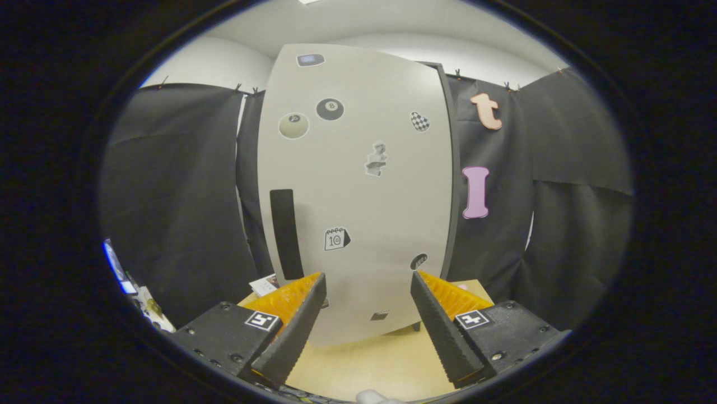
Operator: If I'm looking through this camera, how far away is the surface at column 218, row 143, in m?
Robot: about 0.787 m
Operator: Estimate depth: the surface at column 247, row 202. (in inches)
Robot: about 39.2 in
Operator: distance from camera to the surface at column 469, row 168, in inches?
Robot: about 31.4 in
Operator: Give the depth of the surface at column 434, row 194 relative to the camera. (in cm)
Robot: about 34.0 cm
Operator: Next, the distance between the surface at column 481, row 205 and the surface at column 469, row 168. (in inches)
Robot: about 9.0 in
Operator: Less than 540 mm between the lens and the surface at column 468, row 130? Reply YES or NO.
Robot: NO
